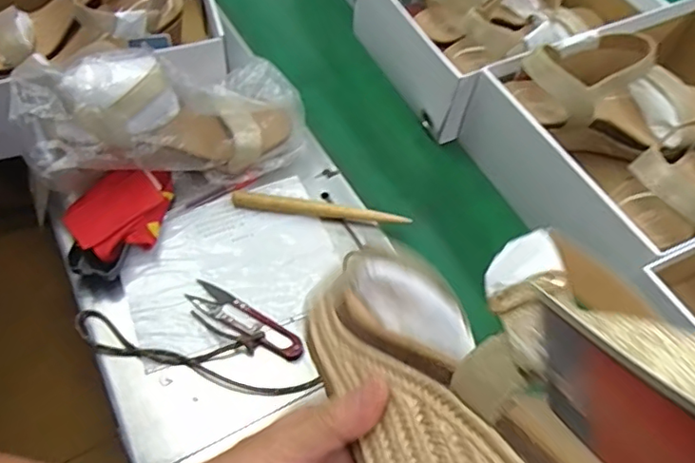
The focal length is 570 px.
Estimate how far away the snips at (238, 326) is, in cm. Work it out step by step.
Edge pixels: (185, 294), (300, 356)
Physical size ≈ 11.9 cm
Size in pixels = √((300 − 185)² + (356 − 294)²) = 131 px
Distance = focal length × physical size / size in pixels = 570 × 11.9 / 131 = 51.8 cm
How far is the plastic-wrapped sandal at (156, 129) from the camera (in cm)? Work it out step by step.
Edge pixels: (9, 120), (302, 104)
Physical size ≈ 29.3 cm
Size in pixels = √((302 − 9)² + (120 − 104)²) = 293 px
Distance = focal length × physical size / size in pixels = 570 × 29.3 / 293 = 57.0 cm
